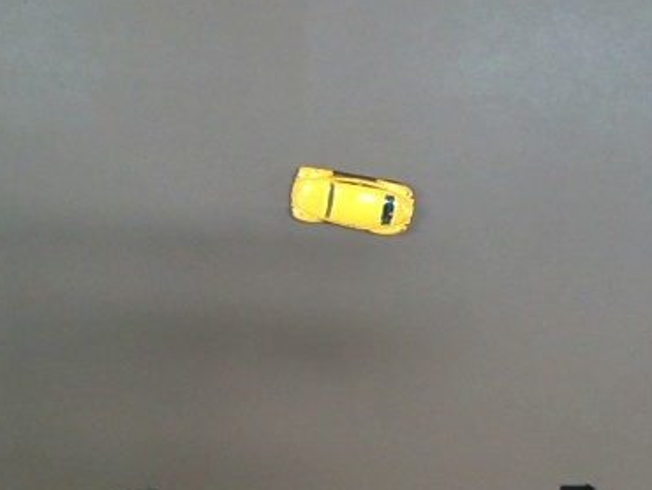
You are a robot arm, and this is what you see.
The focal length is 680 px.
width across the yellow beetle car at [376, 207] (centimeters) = 4
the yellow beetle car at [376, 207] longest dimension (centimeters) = 11
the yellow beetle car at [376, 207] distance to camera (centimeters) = 57
